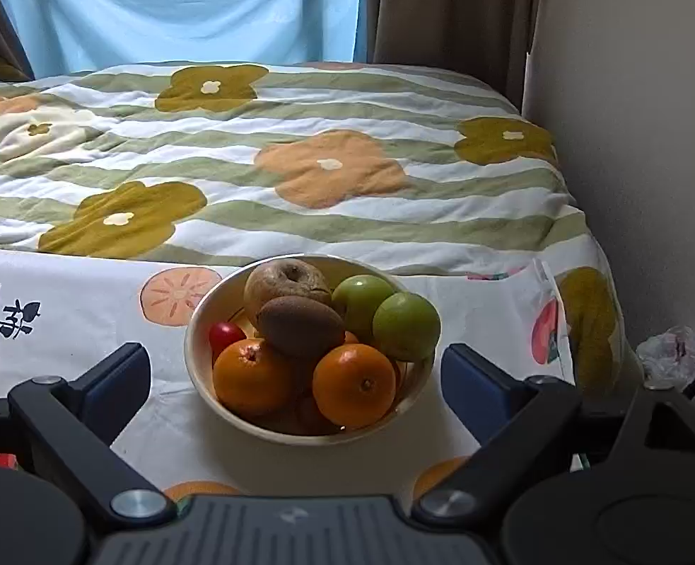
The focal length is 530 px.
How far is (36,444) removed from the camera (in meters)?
0.07

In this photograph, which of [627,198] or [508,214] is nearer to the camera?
[508,214]

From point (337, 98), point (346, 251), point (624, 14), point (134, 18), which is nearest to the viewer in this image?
point (346, 251)

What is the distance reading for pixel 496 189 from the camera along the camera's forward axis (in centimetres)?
95.9

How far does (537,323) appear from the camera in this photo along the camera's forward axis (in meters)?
0.47

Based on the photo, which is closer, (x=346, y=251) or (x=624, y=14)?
(x=346, y=251)

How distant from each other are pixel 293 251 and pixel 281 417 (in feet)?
1.55

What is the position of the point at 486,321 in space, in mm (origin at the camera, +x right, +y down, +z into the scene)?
(132, 39, 491)

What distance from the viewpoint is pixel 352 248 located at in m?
0.84

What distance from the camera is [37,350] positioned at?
16.86 inches

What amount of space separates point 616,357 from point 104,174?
1.01m

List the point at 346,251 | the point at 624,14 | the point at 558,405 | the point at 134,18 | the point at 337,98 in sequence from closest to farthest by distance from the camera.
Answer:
the point at 558,405 < the point at 346,251 < the point at 624,14 < the point at 337,98 < the point at 134,18

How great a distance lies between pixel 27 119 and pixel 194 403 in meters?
1.07

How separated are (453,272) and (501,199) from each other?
0.22m

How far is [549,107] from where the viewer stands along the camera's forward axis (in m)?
1.35

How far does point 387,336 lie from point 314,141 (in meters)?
0.77

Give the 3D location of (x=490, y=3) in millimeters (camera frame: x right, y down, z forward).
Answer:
(448, -813, 1379)

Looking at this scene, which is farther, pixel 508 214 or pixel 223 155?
pixel 223 155

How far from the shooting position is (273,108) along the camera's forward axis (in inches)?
46.31

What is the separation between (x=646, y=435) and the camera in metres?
0.07

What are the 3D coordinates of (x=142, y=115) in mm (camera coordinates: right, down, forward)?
(-495, -401, 1165)

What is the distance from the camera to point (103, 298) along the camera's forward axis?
484 millimetres

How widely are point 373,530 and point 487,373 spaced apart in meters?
0.07
